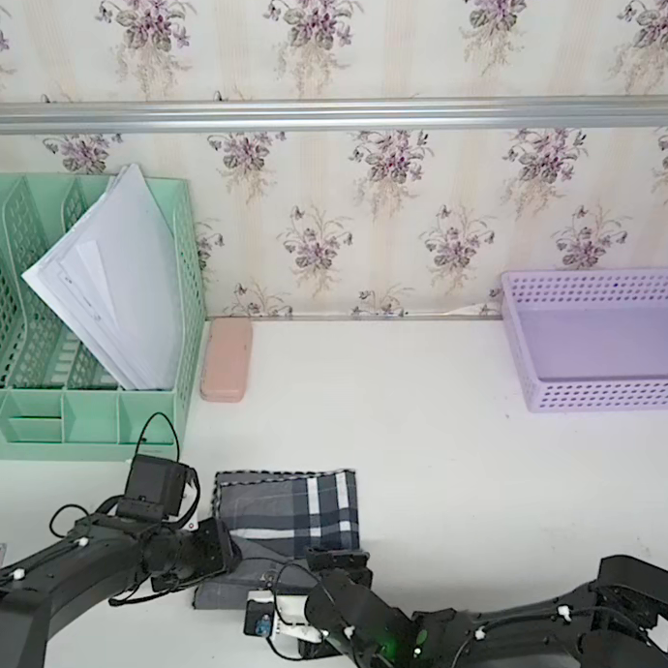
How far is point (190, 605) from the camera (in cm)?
88.3
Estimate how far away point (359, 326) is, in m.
1.250
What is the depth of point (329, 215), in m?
1.131
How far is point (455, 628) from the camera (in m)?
0.646
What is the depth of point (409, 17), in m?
0.908
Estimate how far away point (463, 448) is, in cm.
106.6
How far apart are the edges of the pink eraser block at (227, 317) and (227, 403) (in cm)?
17.9
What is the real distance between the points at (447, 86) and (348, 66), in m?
0.141
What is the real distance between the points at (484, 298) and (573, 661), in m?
0.834
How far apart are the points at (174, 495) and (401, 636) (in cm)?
28.4
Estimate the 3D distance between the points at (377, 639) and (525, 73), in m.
0.755
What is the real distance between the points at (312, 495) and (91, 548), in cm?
43.1
